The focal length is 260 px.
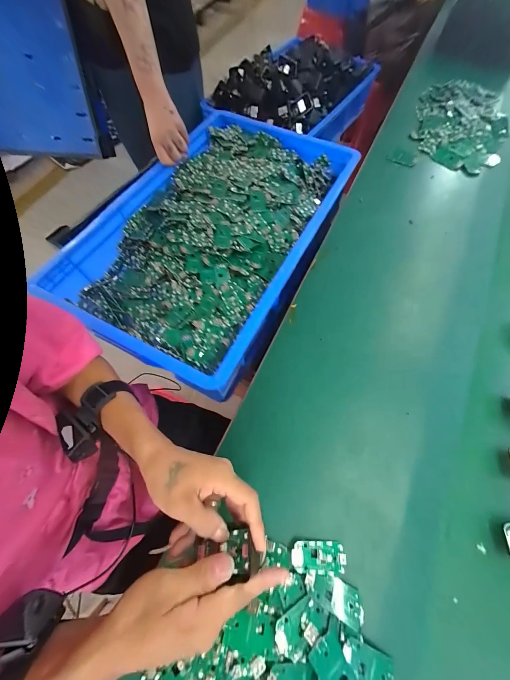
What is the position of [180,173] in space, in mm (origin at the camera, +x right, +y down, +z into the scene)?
(-173, -387, 602)

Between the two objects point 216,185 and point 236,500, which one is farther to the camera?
point 216,185

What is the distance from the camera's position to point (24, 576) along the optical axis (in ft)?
1.057

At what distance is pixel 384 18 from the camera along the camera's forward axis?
1.047 meters

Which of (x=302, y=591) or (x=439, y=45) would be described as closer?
(x=302, y=591)

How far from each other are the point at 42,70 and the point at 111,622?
1.514 meters

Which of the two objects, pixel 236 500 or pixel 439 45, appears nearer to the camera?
pixel 236 500

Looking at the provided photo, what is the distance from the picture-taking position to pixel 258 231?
0.556 m

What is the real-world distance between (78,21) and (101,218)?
77.4 centimetres

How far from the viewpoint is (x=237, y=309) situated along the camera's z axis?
510 mm

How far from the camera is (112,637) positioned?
20.2 cm

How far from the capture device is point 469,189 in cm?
56.4

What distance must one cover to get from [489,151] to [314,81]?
705mm

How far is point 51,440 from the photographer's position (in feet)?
1.010

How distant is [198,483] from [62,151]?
1488 mm

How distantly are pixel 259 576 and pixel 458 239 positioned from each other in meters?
0.651

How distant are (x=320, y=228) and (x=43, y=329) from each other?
468 mm

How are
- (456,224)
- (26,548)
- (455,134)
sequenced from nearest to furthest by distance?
(26,548), (456,224), (455,134)

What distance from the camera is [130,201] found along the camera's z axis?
60.2 cm

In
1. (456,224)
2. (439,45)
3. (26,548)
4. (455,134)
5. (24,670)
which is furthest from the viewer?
(439,45)

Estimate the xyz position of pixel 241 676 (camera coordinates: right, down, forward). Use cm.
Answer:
(-1.4, 33.6, 25.9)

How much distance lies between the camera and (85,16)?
77.5cm

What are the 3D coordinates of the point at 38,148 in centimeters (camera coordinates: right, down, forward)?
(-91.8, -81.1, 110.0)
